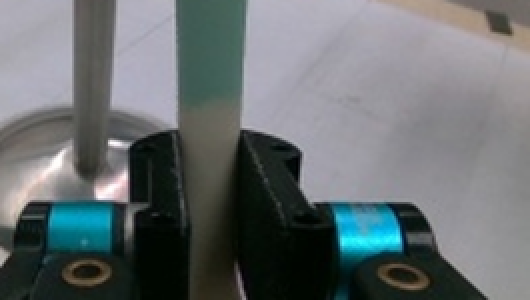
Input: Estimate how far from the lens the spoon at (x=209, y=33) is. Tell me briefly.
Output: Estimated at 3.6 inches.
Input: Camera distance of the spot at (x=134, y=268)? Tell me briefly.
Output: 2.9 inches.
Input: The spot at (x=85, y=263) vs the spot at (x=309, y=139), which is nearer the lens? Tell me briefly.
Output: Closer: the spot at (x=85, y=263)
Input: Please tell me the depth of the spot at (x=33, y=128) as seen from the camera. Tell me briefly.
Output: 13.3 inches, roughly.
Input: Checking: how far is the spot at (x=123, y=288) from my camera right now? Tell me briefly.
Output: About 2.5 inches from the camera.
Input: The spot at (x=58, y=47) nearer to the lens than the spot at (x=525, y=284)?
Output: no
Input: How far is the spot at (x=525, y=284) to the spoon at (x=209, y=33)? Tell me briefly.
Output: Looks like 12.3 inches.
